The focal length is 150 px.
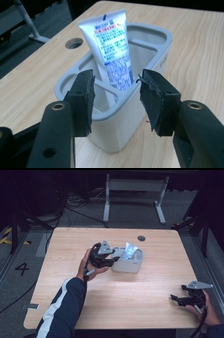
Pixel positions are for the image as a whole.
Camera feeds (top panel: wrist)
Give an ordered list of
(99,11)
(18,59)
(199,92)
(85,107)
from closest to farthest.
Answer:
(85,107) → (199,92) → (99,11) → (18,59)

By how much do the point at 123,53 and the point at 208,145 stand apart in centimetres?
13.4

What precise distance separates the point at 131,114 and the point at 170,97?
0.364 feet

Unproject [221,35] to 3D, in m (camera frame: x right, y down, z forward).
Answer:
(0.246, -0.108, 0.346)

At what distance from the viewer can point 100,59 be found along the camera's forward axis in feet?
0.563

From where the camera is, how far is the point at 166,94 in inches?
3.01

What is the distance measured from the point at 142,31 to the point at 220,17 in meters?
0.317

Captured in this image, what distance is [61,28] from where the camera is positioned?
188.7cm

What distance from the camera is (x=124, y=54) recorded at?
0.570 ft

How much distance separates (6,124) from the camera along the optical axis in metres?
0.266

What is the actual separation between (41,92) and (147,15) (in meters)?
0.362

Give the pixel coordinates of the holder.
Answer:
[141,105]

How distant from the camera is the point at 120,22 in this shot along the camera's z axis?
0.165 meters

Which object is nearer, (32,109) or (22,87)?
(32,109)

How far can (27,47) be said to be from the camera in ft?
5.537

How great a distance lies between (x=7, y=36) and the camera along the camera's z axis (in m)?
1.851

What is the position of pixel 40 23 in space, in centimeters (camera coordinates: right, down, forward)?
(-99.0, -83.6, 205.6)

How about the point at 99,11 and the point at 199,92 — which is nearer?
the point at 199,92
